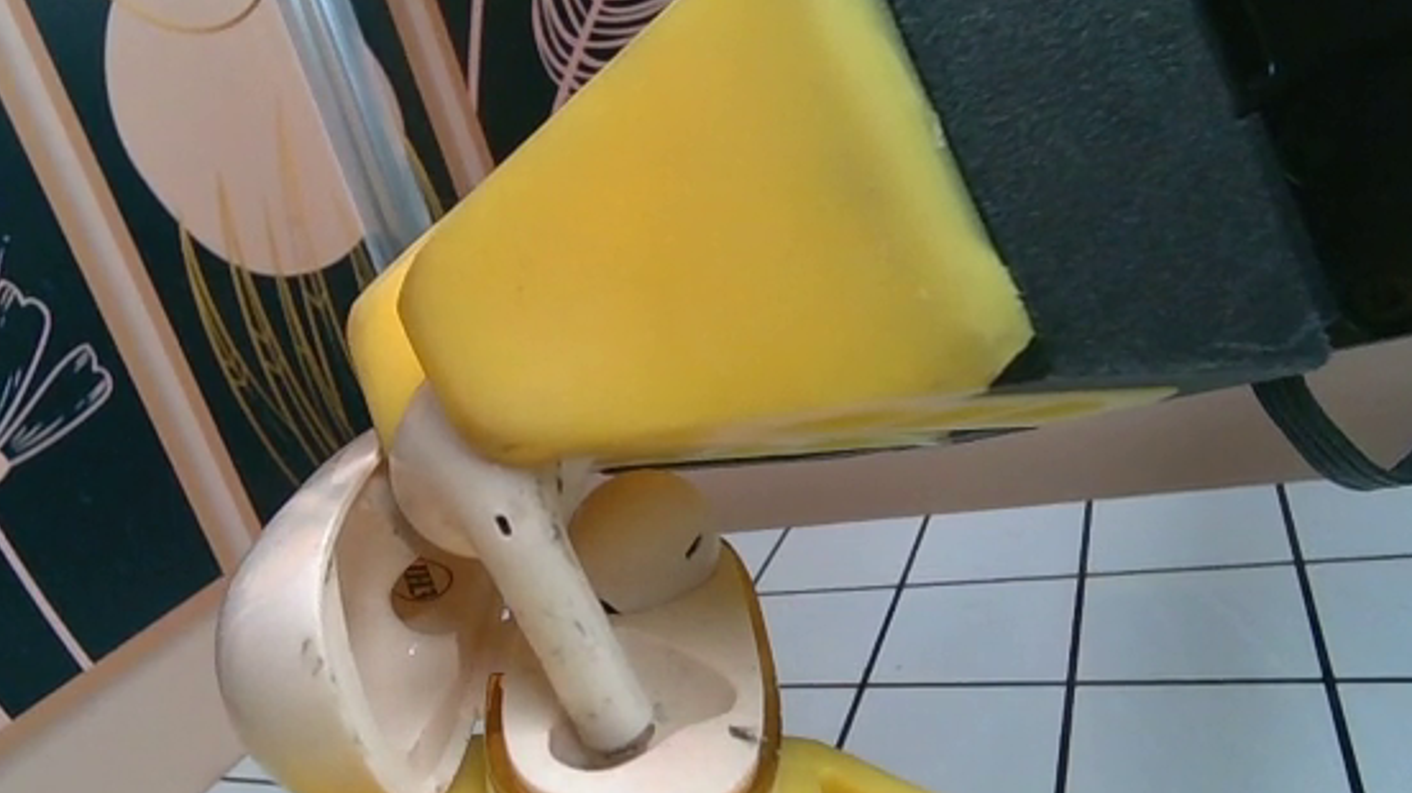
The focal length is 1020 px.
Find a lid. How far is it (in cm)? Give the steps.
Position in the image: (361, 633)
Edges: (259, 541), (464, 745)
Apparent span = √((464 − 259)² + (745 − 541)²) = 289 px
Actual span ≈ 2.2 cm
Distance from the camera = focal length × actual span / apparent span = 1020 × 2.2 / 289 = 7.8 cm
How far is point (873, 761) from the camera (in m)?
0.464
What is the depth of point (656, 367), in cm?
6.6
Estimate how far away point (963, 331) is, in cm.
6.2
